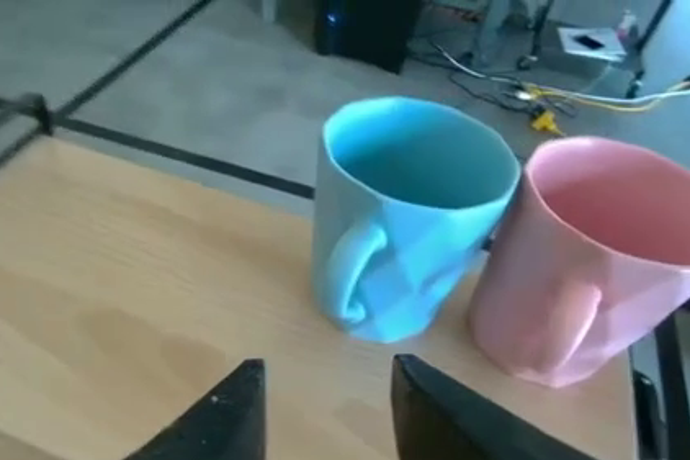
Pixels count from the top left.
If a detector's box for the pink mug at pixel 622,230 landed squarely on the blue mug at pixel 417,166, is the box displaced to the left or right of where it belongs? left
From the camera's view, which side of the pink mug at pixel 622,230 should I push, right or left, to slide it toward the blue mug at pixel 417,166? right
